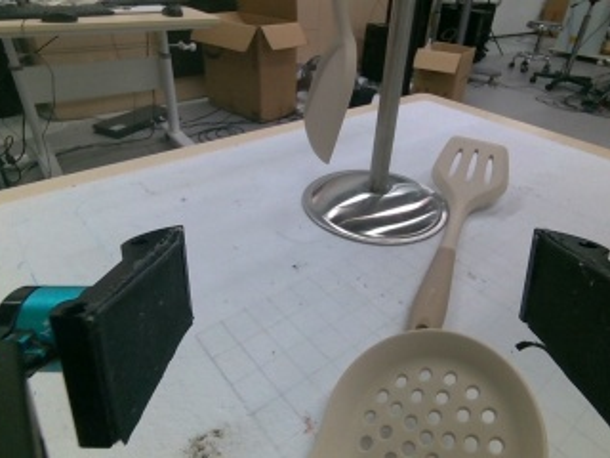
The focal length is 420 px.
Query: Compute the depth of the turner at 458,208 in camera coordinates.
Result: 41.0 cm from the camera.
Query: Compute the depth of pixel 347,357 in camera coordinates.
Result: 26.7 cm from the camera.
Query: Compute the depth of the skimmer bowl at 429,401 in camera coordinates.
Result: 20.7 cm from the camera.
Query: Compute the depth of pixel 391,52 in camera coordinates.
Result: 34.7 cm from the camera.
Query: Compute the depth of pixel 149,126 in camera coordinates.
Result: 227.9 cm from the camera.
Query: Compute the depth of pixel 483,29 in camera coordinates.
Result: 358.5 cm from the camera.
